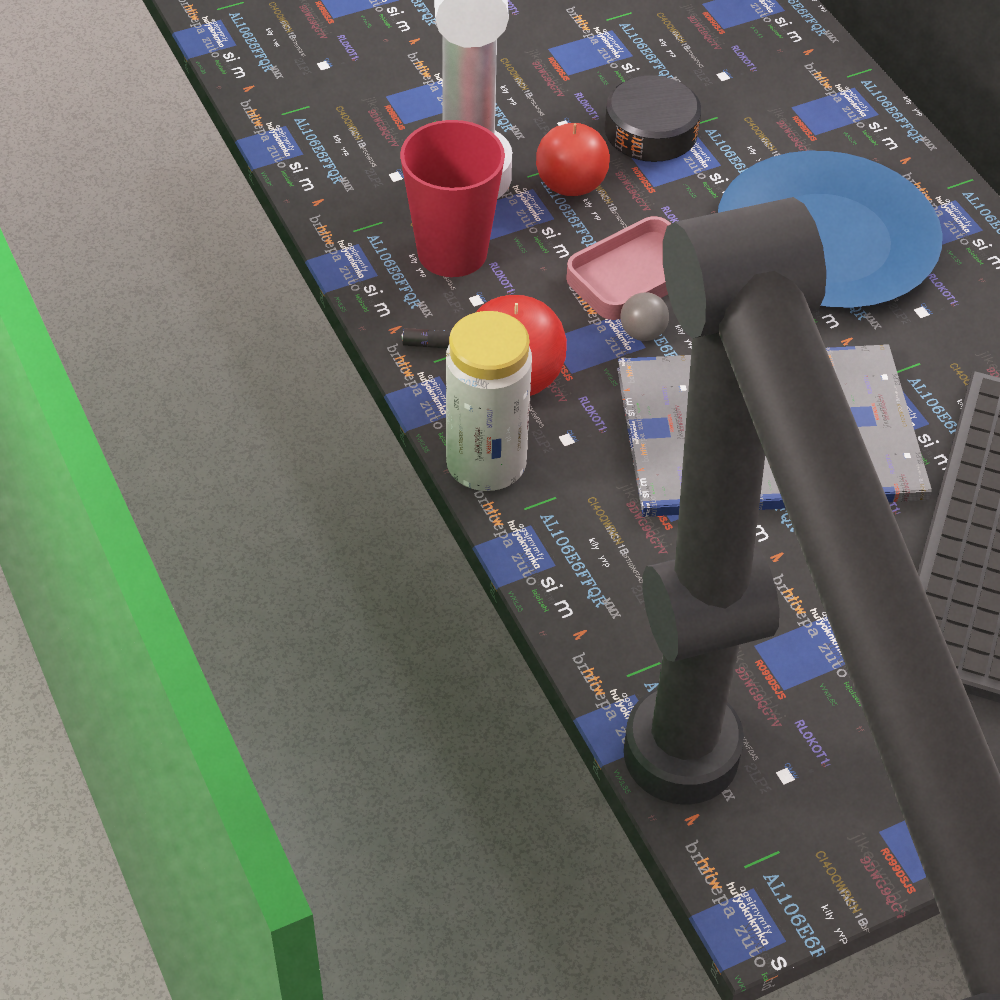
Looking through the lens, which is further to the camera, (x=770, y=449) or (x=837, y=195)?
(x=837, y=195)

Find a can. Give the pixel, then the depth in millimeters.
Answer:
(652, 118), 1691 millimeters

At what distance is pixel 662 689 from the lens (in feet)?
4.09

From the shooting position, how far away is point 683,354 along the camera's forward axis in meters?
1.56

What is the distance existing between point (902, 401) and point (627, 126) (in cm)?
36.6

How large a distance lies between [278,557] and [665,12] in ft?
2.86

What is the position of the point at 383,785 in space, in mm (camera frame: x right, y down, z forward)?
(-133, 326, 2170)

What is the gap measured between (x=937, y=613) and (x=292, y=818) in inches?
38.38

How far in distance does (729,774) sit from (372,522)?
1.17 metres

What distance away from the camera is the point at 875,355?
61.05 inches

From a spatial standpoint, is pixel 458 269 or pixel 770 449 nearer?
pixel 770 449

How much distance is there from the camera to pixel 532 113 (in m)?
1.74

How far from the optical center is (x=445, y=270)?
1605 millimetres

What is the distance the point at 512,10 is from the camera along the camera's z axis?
1.84 metres

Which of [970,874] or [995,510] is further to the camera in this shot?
[995,510]

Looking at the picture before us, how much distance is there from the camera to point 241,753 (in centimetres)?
219.2

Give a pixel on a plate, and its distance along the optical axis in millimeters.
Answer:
[852,221], 1659 millimeters

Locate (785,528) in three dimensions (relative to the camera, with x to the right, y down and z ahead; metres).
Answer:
(0.218, 0.022, 1.454)

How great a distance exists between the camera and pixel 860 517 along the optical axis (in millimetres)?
903
